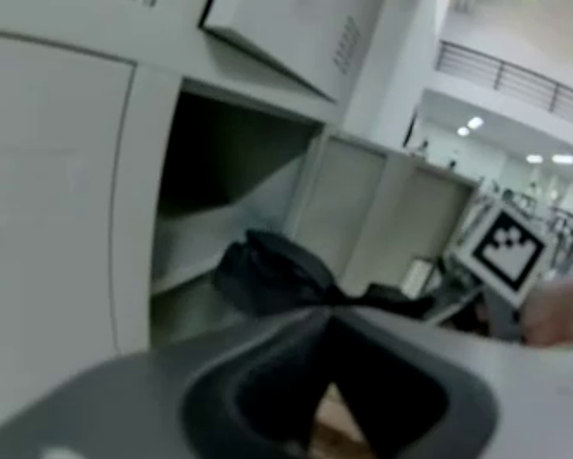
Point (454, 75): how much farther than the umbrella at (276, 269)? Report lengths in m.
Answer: 4.39
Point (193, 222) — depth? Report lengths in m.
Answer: 0.42
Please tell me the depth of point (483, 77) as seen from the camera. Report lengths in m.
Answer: 4.30
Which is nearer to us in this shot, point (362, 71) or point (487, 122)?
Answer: point (362, 71)
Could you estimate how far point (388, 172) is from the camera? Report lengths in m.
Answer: 0.34
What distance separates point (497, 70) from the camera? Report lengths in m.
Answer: 4.07
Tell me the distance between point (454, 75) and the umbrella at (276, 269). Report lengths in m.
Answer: 6.86
